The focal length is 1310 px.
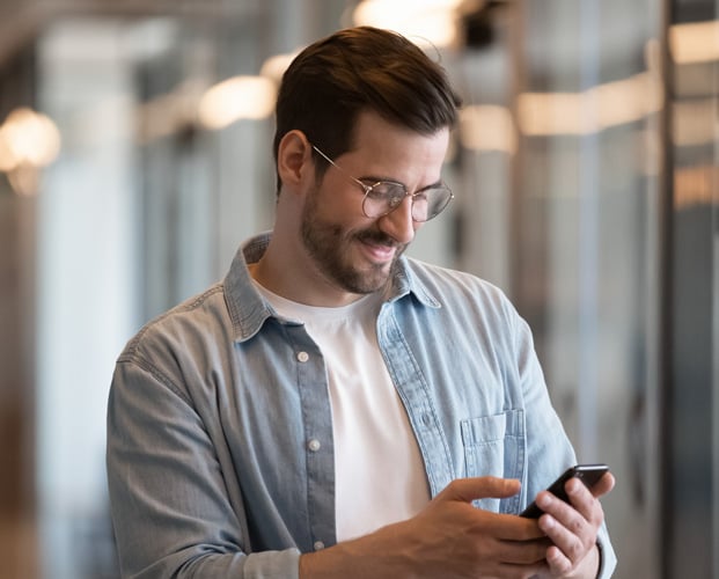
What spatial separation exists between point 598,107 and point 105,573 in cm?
498

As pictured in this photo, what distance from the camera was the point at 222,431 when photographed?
2.08 meters

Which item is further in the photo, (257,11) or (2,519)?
(2,519)

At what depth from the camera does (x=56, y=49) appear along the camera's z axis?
33.1 feet

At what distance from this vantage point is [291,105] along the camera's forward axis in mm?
2246

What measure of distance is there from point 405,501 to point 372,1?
362 centimetres

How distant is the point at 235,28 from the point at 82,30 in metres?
2.22

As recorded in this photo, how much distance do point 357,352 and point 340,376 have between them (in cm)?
6

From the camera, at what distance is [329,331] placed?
2.19 metres

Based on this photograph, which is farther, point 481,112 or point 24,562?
point 24,562

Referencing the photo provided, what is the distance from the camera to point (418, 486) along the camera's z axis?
6.86ft

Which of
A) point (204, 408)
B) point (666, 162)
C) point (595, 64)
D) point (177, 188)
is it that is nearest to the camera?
point (204, 408)

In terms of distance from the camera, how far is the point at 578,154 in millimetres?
4367

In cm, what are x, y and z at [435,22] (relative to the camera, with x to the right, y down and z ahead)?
(29, -100, 493)

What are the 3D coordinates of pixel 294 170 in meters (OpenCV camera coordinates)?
(-0.11, -0.20, 2.22)

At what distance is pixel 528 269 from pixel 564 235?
0.20m

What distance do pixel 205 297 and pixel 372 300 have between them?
0.28 m

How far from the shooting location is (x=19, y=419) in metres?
10.2

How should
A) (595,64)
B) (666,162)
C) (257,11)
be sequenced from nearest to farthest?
(666,162) < (595,64) < (257,11)

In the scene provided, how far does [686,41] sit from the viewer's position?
3.47 metres

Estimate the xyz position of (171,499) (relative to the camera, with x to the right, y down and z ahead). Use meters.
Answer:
(-0.29, 0.33, 2.04)

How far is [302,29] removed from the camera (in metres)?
6.82

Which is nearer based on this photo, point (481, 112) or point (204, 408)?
point (204, 408)
